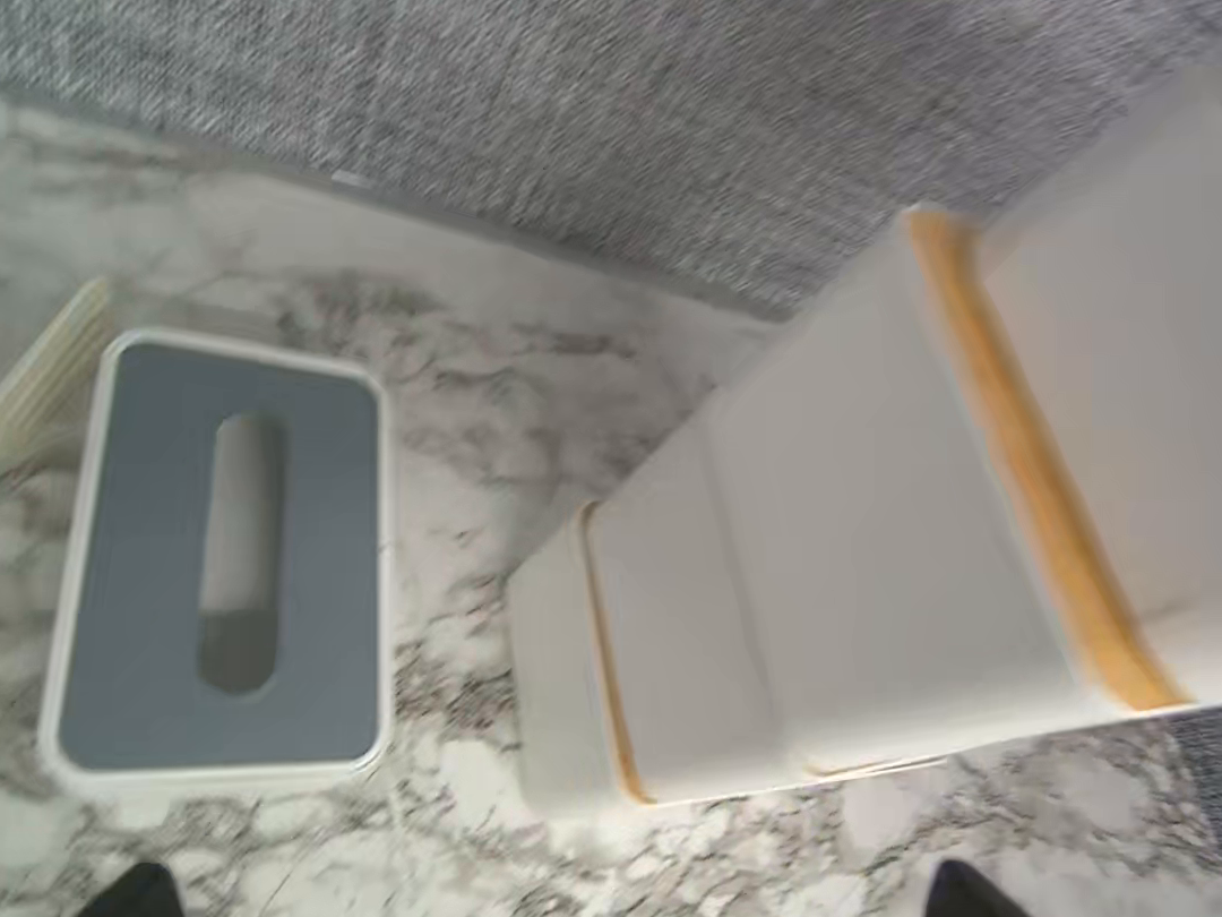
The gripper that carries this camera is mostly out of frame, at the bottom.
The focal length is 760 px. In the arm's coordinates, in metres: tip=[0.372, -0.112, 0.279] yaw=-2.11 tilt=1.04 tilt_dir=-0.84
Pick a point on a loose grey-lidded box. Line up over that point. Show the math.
Loose grey-lidded box: at (225, 553)
Going straight down, the gripper lands at: (237, 903)
Error right in the picture ≈ -0.031 m
Error up in the picture ≈ 0.120 m
Picture right, in the arm's axes = (cos(yaw), sin(yaw)) = (cos(-2.11), sin(-2.11)) = (-0.513, -0.858)
Picture up, in the arm's axes = (-sin(yaw), cos(yaw)) = (0.858, -0.513)
Move = error right × picture right + error up × picture up = -0.031 × (-0.513, -0.858) + 0.120 × (0.858, -0.513) = (0.119, -0.035) m
Target = tip + move = (0.372, -0.112) + (0.119, -0.035) = (0.491, -0.147) m
Length of the move = √(0.119² + (-0.035)²) = 0.124 m
Lined up before moving (within 0.02 m)? 0.124 ≥ 0.02, so no
